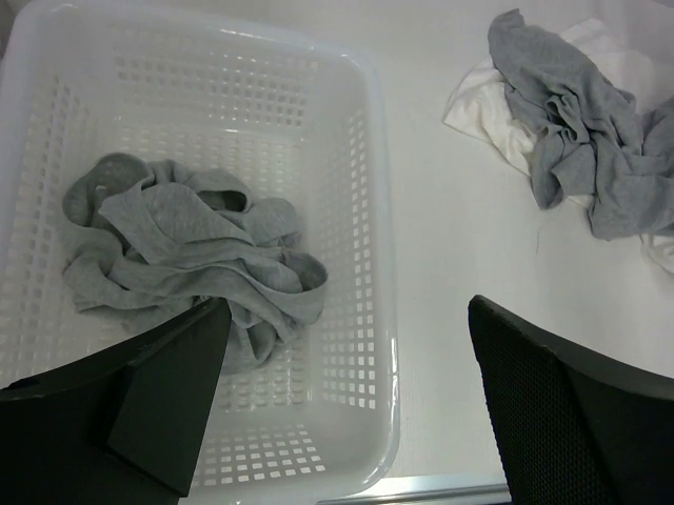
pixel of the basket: (376, 209)
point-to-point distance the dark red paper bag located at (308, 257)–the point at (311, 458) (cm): no dark red paper bag in view
